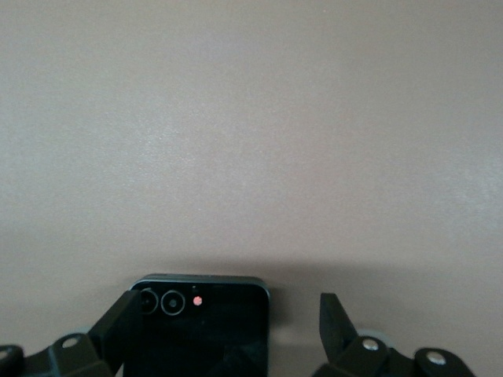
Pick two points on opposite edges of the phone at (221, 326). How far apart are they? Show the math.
Real size ≈ 6.1 cm
Endpoints: (143, 325), (268, 327)
Size in the image = sqrt((268 - 143)^2 + (327 - 325)^2) = 125 px
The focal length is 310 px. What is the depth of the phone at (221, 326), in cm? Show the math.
Depth = focal length * real size / size in the image = 310 * 6.1 / 125 = 15.1 cm
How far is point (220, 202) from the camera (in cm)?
17.1
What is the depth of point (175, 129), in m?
0.174
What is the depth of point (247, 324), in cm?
14.9
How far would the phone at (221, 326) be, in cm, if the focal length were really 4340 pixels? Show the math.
Depth = focal length * real size / size in the image = 4340 * 6.1 / 125 = 211.8 cm
